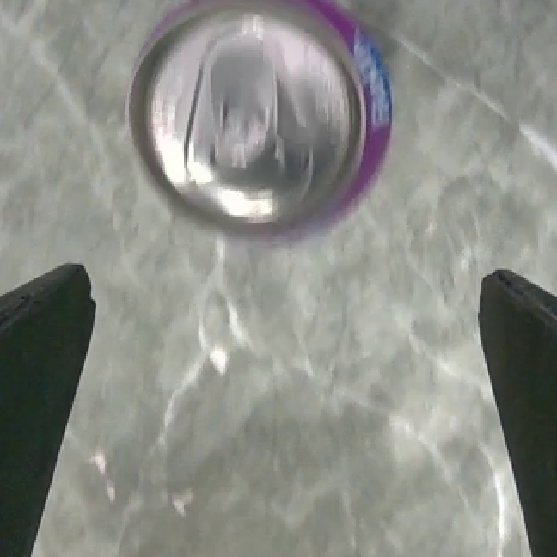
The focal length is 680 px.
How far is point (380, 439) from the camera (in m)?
0.29
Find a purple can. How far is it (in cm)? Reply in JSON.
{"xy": [258, 100], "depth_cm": 14.9}
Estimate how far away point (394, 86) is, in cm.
25.7
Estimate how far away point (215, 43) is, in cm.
14.8
